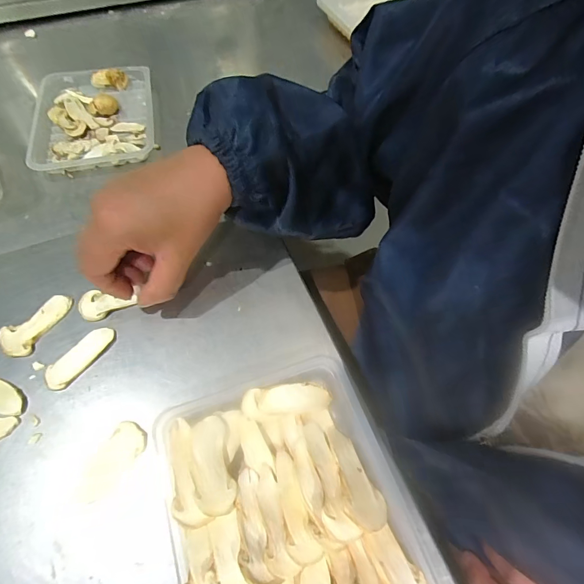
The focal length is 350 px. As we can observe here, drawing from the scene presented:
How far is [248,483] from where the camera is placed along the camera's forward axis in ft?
0.784

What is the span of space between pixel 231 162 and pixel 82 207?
220 millimetres

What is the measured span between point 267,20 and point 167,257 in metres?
0.525

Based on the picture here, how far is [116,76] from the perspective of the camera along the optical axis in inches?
17.97

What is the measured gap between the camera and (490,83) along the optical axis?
6.70 inches

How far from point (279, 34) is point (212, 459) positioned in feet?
2.041

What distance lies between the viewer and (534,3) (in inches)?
5.99

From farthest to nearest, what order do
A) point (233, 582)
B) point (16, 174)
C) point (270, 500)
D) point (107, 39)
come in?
point (107, 39)
point (16, 174)
point (270, 500)
point (233, 582)

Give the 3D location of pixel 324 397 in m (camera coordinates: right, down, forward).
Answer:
(0.025, 0.082, 0.272)

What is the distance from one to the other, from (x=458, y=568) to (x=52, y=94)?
0.689 metres

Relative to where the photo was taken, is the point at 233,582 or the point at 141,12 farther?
the point at 141,12

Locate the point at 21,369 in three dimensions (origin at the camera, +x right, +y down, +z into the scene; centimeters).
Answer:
(-22.1, 6.3, 28.5)

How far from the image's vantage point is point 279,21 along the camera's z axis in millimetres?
581

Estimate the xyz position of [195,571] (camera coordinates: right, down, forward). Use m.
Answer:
(-0.057, 0.165, 0.209)

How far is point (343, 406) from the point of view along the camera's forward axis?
0.275 m

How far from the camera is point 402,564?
0.214 m

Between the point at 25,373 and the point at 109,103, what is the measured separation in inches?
13.15

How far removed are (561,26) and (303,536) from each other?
29.2 centimetres

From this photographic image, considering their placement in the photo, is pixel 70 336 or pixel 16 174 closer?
pixel 70 336

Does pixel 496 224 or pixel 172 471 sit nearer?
pixel 496 224

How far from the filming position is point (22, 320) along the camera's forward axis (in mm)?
309

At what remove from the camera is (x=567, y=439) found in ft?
0.535

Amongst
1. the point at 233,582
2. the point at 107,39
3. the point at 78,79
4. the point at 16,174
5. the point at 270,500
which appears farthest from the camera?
the point at 107,39
